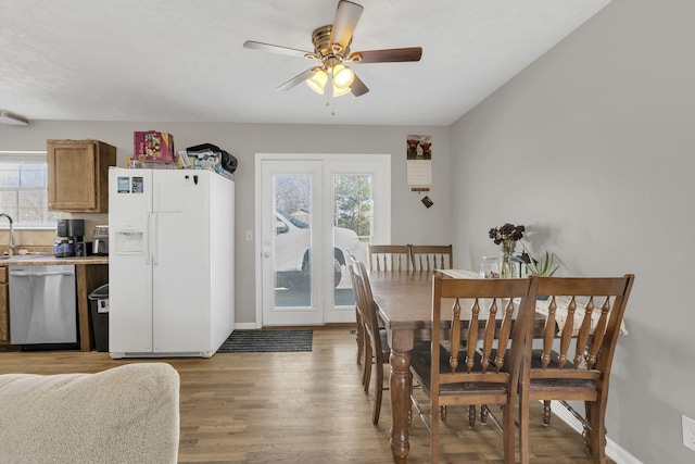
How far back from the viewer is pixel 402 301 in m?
1.92

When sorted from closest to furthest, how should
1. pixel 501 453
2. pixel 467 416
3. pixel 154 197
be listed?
pixel 501 453 < pixel 467 416 < pixel 154 197

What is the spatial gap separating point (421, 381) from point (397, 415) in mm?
207

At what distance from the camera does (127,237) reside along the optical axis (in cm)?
307

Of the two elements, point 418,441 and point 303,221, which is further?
point 303,221

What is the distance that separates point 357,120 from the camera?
379 cm

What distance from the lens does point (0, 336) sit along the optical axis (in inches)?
128

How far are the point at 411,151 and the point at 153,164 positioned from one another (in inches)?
108

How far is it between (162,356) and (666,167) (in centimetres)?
385

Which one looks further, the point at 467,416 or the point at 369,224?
the point at 369,224

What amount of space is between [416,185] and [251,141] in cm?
200

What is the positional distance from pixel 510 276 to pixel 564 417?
3.22ft

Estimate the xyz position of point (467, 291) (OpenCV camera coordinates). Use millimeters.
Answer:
(493, 245, 1389)

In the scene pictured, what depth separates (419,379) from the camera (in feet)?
5.53

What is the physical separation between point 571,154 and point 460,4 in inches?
43.9

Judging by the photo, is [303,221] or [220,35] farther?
[303,221]

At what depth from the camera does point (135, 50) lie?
2270 mm

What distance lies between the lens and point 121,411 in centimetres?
63

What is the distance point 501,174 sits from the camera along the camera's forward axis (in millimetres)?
2924

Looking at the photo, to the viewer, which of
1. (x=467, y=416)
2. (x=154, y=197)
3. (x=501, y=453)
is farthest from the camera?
(x=154, y=197)

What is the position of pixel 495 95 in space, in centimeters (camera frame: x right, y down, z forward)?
(131, -121, 299)

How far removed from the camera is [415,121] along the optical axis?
3863mm

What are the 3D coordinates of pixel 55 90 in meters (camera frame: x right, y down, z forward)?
(-2.53, -1.23, 2.94)
